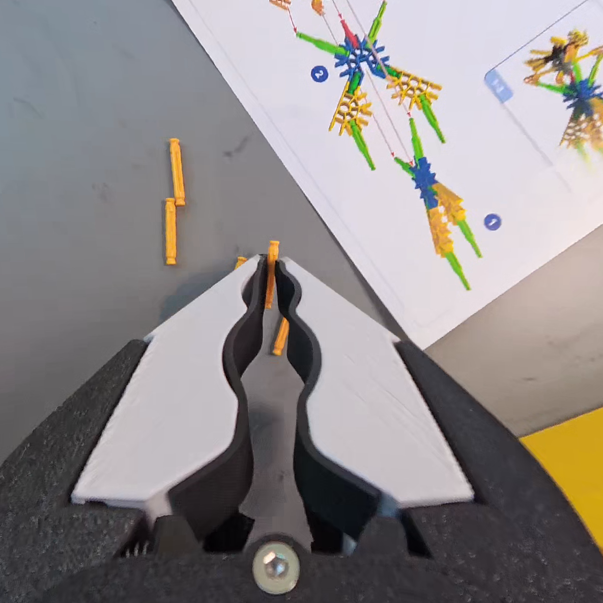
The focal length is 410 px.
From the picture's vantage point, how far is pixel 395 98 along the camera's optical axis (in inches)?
6.49

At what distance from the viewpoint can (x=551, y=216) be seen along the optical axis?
16.9cm

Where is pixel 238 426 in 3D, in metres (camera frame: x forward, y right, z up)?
(0.074, -0.012, -0.023)

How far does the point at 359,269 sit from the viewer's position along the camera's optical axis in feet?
0.538

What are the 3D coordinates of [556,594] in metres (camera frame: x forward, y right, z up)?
(0.055, 0.033, -0.038)

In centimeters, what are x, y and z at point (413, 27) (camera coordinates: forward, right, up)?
(16.5, 4.3, 10.7)

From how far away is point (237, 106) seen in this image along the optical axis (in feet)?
0.518

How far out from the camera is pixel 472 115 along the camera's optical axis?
168 mm

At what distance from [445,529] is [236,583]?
0.102 feet

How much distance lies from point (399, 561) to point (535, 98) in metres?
0.180

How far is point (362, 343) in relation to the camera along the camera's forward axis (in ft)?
0.320

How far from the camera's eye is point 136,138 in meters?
0.153

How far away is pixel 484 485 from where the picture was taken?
0.068 meters

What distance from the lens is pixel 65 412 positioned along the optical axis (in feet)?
0.245
